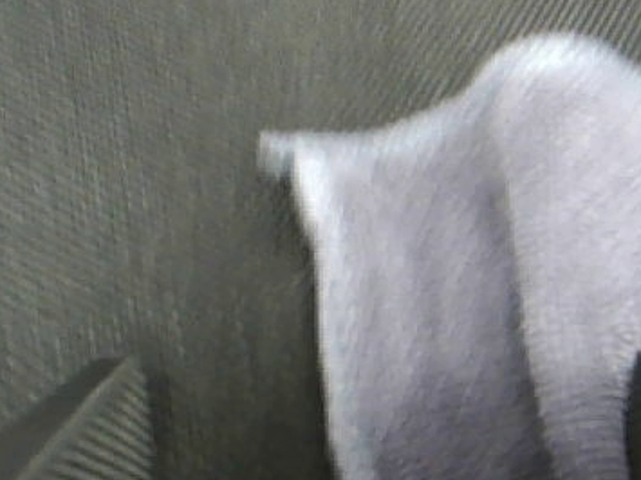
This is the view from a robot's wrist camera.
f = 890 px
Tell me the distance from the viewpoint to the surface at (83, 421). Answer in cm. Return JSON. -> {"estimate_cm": 10.1}
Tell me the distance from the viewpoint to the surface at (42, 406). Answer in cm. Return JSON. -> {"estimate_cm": 10.4}
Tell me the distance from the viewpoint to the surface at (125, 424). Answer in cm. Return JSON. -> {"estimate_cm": 11.3}
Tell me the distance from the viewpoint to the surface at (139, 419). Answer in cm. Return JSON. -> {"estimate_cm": 11.9}
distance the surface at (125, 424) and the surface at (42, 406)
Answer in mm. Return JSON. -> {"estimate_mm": 12}
